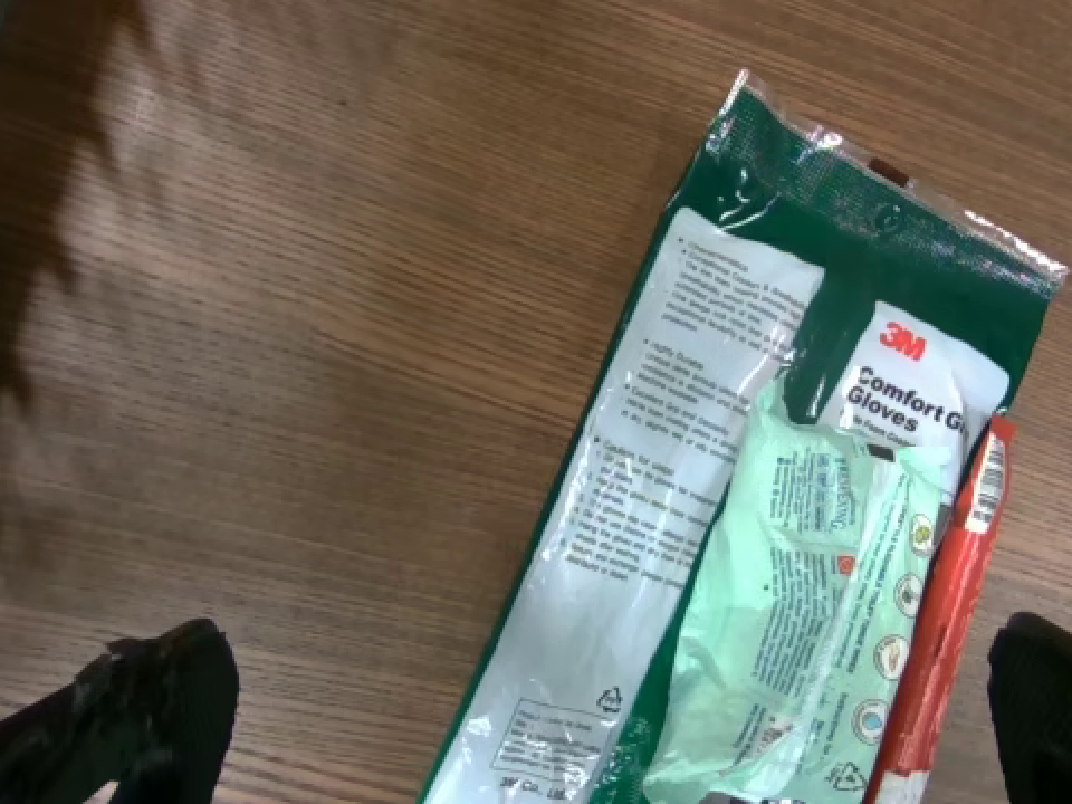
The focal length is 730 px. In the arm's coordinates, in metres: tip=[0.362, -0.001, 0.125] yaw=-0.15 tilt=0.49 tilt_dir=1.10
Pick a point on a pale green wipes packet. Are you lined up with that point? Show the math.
Pale green wipes packet: at (793, 646)
Where the gripper would land: (542, 522)
Gap right in the image ≈ 0.066 m
Gap up in the image ≈ -0.030 m
Image right, in the arm's axes = (cos(yaw), sin(yaw)) = (cos(-0.15), sin(-0.15)) = (0.989, -0.149)
Image up, in the arm's axes = (-sin(yaw), cos(yaw)) = (0.149, 0.989)
Move = gap right × image right + gap up × image up = 0.066 × (0.989, -0.149) + (-0.030) × (0.149, 0.989) = (0.061, -0.040) m
New position = tip + move = (0.362, -0.001) + (0.061, -0.040) = (0.423, -0.041) m
Length of the move = √(0.061² + (-0.040)²) = 0.073 m
Lined up (within 0.02 m)? 0.073 ≥ 0.02, so no
